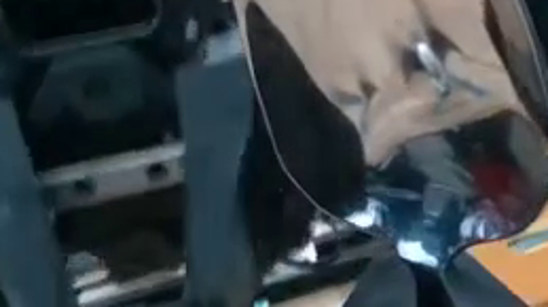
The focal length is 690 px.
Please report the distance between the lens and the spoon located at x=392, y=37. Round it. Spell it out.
Eleven centimetres.
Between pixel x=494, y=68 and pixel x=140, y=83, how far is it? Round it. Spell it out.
Twelve centimetres.
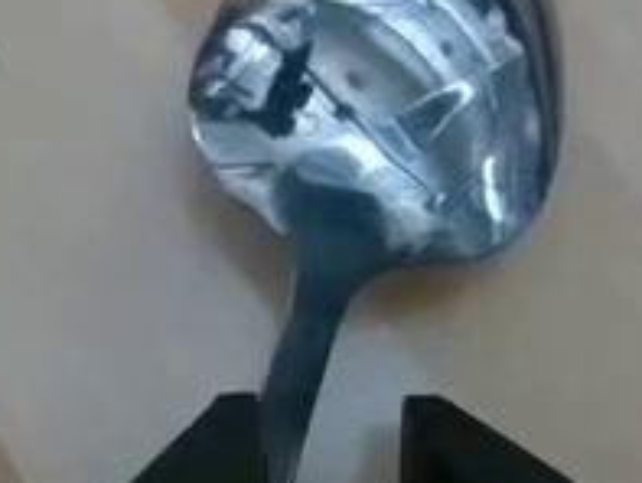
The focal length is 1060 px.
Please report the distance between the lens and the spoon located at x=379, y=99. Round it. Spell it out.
Eleven centimetres.
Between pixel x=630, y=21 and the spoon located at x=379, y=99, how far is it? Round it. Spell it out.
Four centimetres.
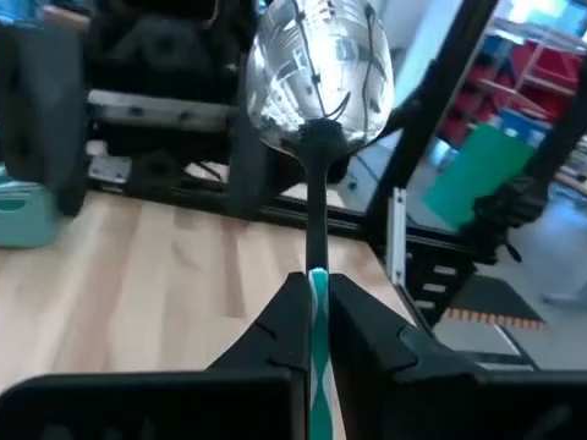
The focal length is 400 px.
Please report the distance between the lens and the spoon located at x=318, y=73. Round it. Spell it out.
Twelve centimetres.
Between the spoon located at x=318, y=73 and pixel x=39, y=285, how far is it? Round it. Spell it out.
Thirty-six centimetres.
